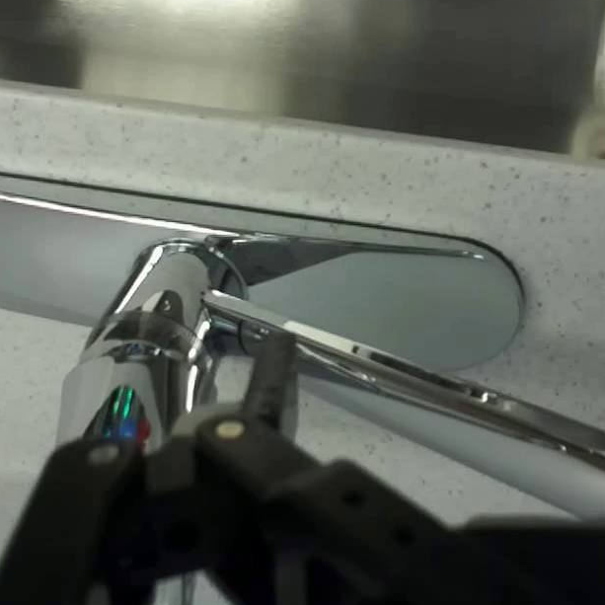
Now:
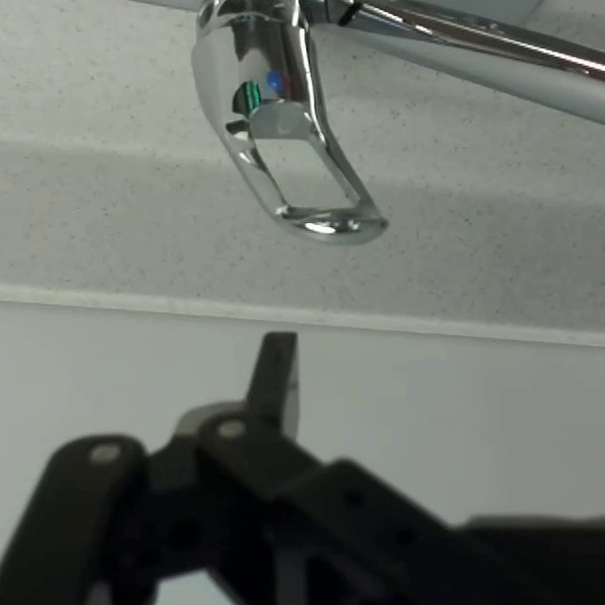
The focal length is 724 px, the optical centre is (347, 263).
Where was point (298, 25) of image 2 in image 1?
[195, 359]
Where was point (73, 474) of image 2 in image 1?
on the gripper
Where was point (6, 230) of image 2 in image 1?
out of view
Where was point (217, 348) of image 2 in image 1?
out of view
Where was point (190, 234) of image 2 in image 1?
hidden
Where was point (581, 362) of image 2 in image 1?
out of view
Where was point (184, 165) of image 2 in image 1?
hidden
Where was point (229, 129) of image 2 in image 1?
hidden
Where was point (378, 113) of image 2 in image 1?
[350, 446]
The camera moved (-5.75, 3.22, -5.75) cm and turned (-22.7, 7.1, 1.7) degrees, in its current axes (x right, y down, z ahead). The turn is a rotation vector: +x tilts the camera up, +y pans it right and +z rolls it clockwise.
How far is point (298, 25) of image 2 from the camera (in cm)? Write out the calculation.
Same point in image 1: (195, 359)
Lens distortion: small
Without the rotation = (195, 359) rotated by (22.7, -7.1, -1.7) degrees = (91, 71)
Disparity in x = 91 - 298 = -207 px
Pixels from centre = 91 - 347 = -256 px
Depth = (focal length × move right - pixels from centre × move ahead) / disparity = (724 × (-5.75) - (-256) × (-5.75)) / (-207) = (-4163 - 1472) / (-207) = -5635 / (-207) = 27.2 cm
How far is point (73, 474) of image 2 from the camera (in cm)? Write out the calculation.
Same point in image 1: it moves with the camera, so can't triangulate
Estimated depth ≈ 10.3 cm
